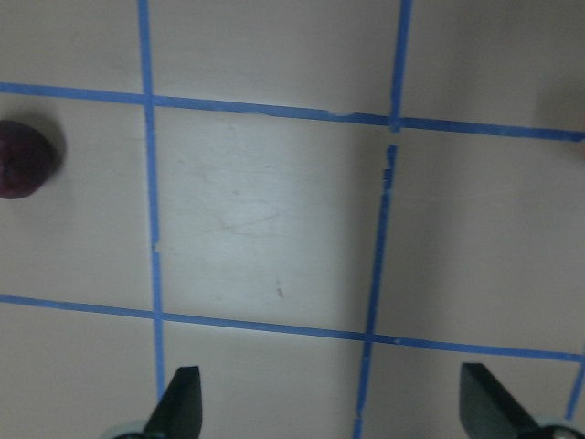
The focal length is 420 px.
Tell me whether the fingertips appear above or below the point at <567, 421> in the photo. above
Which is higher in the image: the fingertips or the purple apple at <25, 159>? the purple apple at <25, 159>
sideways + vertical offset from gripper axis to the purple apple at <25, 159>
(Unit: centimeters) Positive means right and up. [-26.4, 8.8]
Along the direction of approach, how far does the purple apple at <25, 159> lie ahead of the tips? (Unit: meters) 0.240
